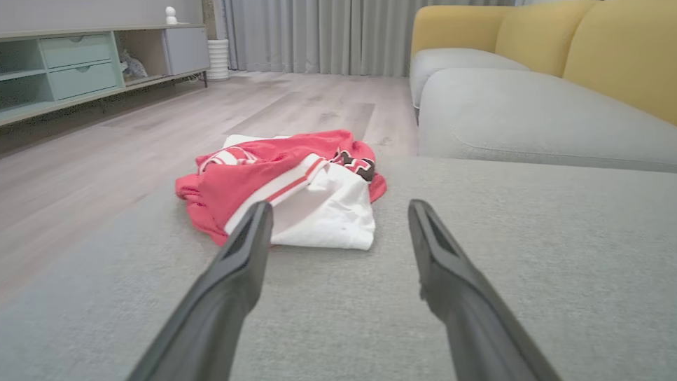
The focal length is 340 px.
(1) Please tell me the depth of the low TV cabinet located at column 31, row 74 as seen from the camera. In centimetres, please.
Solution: 148.5 centimetres
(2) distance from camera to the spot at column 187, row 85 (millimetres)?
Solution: 2964 millimetres
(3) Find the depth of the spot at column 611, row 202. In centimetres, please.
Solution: 33.4 centimetres
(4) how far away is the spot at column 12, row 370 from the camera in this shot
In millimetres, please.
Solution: 193 millimetres
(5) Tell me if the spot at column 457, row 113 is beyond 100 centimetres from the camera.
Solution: no
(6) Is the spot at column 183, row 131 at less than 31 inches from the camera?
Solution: no
